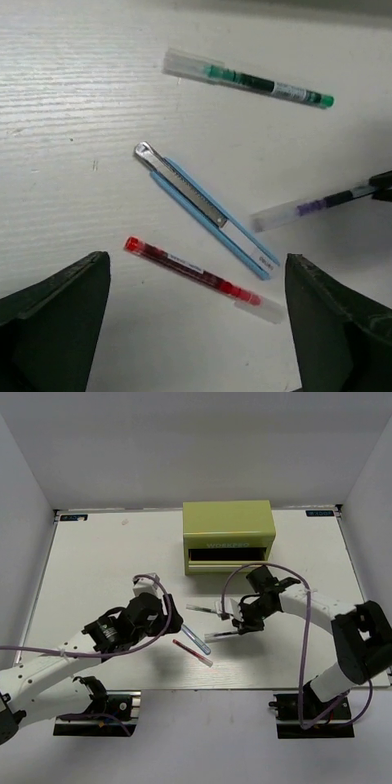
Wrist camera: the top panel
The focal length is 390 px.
If I'm looking through this camera, how far away is the pale blue cutter at (210, 210) (cm)? Just the number. 28.3
If I'm looking through this camera, how far away is the red pen at (203, 278) (cm)? Just the number. 28.4
If I'm looking through this camera, how far away is the green pen at (249, 79) (cm)? Just the number. 28.7
Does the end effector need a leftward or rightward shift to align with the green pen at (249, 79)? right
Sideways, where's the pale blue cutter at (210, 210) compared to the fingertips (cm)? right by 0.5
